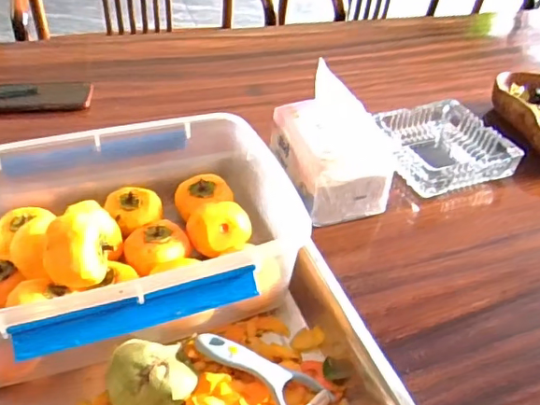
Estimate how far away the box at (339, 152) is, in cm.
62.4
